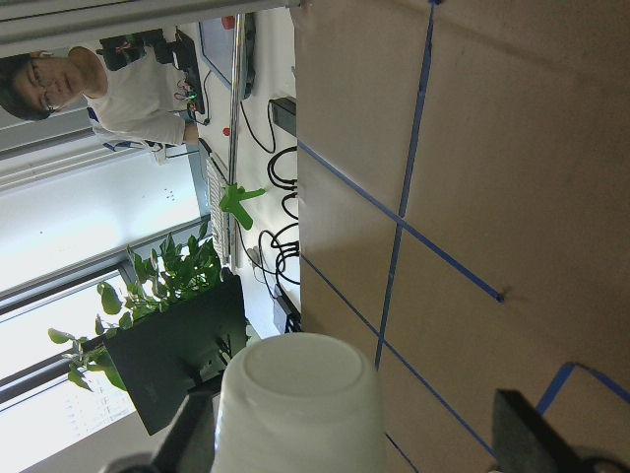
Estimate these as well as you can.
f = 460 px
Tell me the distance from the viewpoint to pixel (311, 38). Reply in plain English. I'd estimate 0.586 metres.
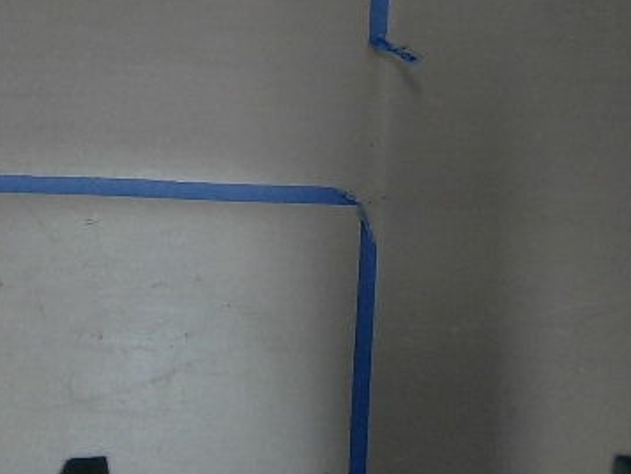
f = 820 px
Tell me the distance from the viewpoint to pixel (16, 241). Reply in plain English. I'd estimate 0.467 metres.
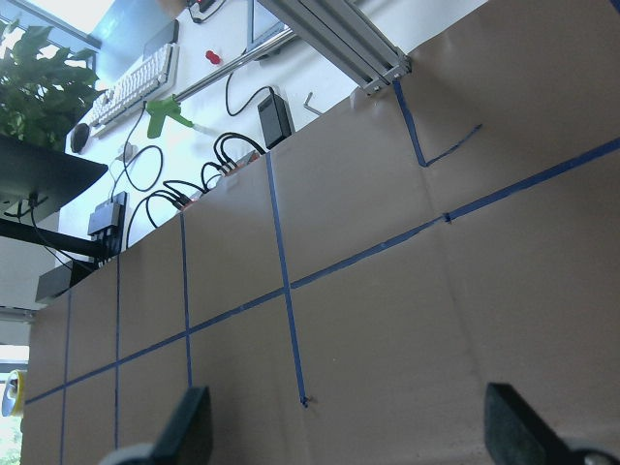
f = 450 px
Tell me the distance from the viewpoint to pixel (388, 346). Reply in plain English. I'd estimate 0.523 metres.
